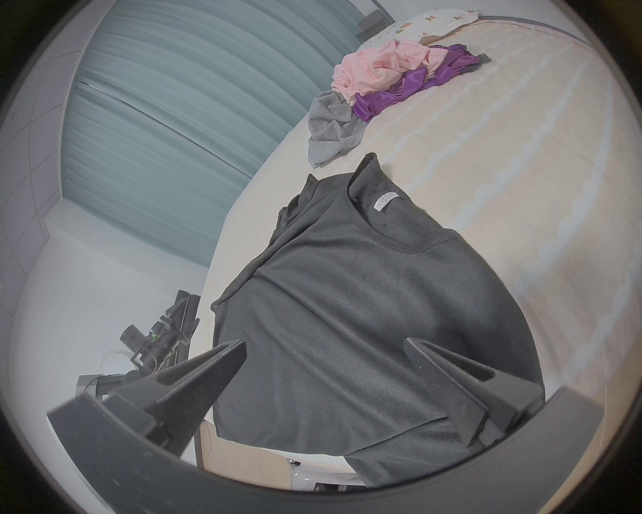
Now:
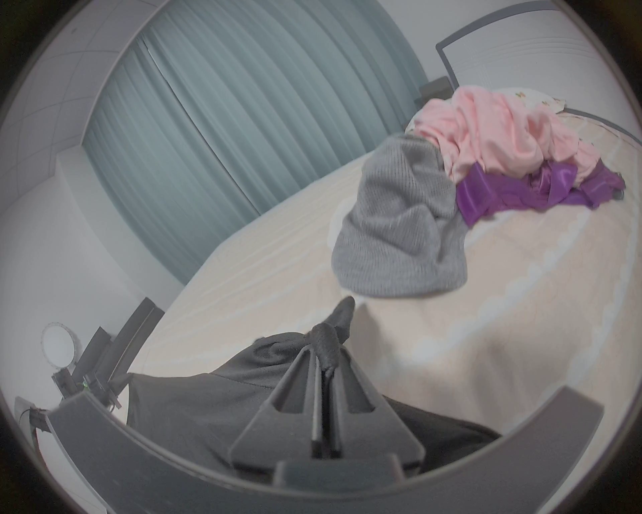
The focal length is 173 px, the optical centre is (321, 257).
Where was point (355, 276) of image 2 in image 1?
[318, 158]
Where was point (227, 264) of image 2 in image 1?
[246, 213]
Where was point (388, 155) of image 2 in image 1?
[315, 106]
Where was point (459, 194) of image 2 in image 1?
[355, 109]
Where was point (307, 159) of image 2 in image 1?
[277, 116]
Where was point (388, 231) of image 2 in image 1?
[323, 135]
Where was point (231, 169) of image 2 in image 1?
[214, 149]
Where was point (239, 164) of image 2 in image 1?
[219, 142]
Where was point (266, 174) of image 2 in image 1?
[246, 142]
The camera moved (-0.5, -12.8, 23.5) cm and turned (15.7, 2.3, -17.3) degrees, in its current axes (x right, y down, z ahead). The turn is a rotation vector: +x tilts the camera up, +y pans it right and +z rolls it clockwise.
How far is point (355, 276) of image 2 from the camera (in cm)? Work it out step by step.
In image 1: (318, 158)
Lens distortion: too large to triangulate
Estimated depth ≈ 16.1 cm
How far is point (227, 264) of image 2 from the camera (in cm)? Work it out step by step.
In image 1: (246, 213)
Lens distortion: too large to triangulate
Estimated depth ≈ 59.1 cm
